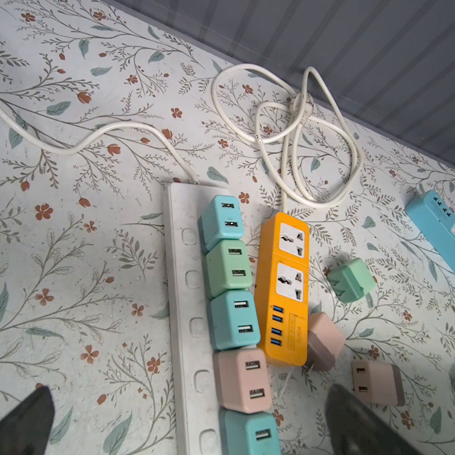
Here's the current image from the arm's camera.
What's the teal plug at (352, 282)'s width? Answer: 5.0 cm wide.
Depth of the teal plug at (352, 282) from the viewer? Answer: It's 33.7 cm away.
